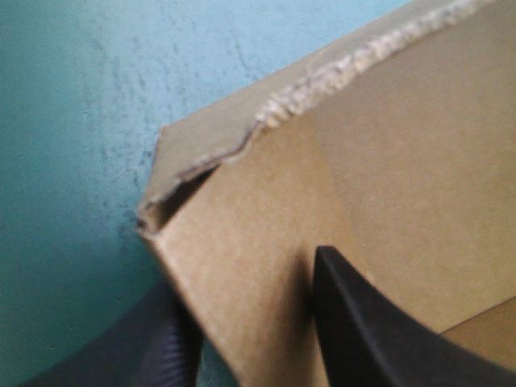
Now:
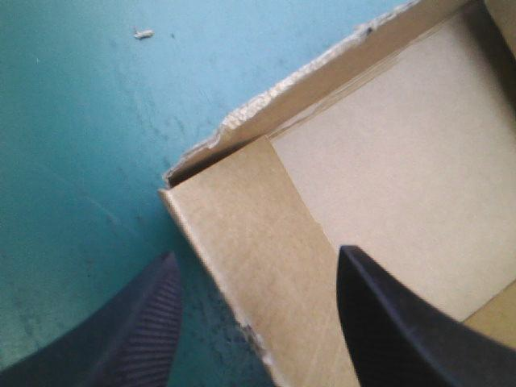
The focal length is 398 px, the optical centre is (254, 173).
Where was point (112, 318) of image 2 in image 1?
on the gripper
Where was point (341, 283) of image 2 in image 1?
on the gripper
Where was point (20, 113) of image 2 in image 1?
out of view
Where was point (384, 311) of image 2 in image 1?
on the gripper
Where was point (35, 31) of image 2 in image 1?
out of view
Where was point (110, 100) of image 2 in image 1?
out of view
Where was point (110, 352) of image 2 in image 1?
on the gripper
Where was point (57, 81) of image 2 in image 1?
out of view
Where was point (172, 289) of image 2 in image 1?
on the gripper
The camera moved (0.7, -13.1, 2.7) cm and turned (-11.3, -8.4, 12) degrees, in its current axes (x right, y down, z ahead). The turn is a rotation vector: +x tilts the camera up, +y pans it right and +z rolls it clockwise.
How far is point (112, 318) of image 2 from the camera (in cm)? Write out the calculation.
Same point in image 1: it moves with the camera, so can't triangulate
Depth ≈ 8.2 cm
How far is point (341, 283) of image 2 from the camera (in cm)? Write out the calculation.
Same point in image 1: it moves with the camera, so can't triangulate
Depth ≈ 11.4 cm
